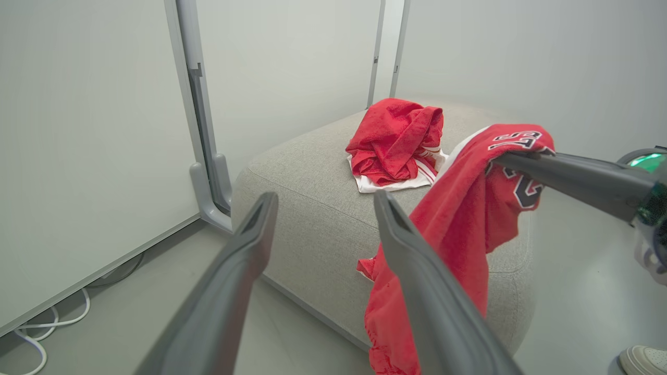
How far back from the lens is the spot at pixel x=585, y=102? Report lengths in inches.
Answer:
38.9 inches
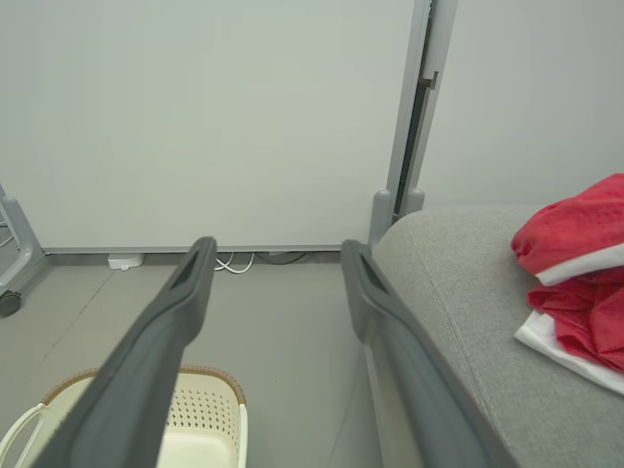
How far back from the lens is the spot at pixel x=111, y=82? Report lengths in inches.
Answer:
24.1 inches
